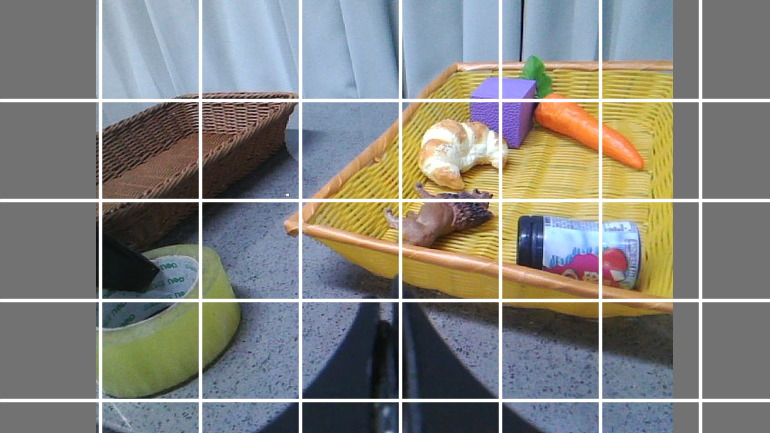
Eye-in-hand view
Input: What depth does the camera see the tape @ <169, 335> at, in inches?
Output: Close to 11.8 inches.
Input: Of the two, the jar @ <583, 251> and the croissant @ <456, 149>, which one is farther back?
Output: The croissant lies farther out.
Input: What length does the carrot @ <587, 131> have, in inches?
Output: Probably 4.9 inches.
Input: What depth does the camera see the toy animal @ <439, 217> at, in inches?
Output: About 14.9 inches.
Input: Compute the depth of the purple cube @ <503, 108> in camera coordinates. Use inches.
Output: Around 19.5 inches.
